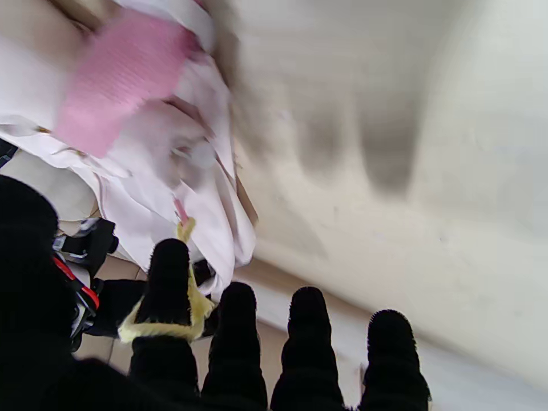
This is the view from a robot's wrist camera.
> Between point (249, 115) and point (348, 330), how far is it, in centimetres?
39.9
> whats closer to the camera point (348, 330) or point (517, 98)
point (517, 98)
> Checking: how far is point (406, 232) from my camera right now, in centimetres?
20.9
